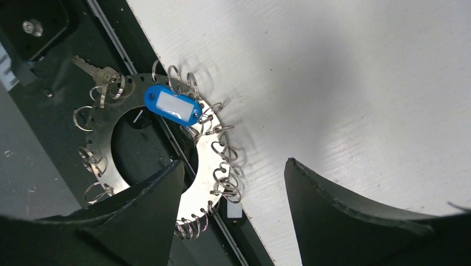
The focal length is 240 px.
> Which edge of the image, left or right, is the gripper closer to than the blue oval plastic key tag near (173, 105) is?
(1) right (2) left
1
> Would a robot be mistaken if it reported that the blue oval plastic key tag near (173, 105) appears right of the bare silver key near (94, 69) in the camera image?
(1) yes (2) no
2
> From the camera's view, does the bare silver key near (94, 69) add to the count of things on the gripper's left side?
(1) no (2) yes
2
